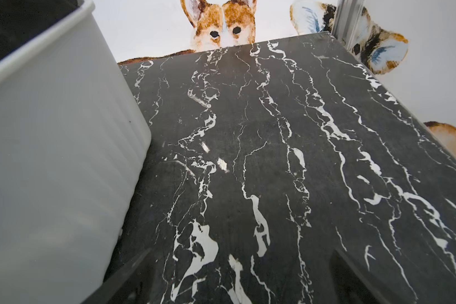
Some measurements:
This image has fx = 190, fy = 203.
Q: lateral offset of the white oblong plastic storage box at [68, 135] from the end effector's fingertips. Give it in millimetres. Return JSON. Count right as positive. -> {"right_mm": -116}
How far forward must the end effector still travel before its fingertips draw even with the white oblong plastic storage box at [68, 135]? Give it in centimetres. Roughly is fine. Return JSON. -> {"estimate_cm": 5}
